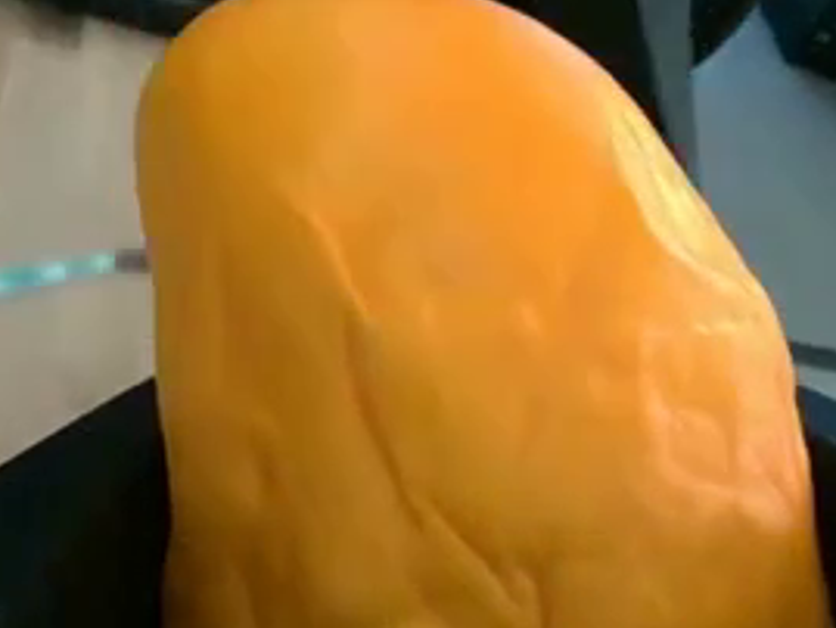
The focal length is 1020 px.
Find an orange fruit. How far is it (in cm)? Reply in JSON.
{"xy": [501, 617], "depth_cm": 6.6}
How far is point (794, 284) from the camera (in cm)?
249.8
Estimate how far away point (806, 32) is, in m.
3.45
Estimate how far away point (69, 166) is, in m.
0.56
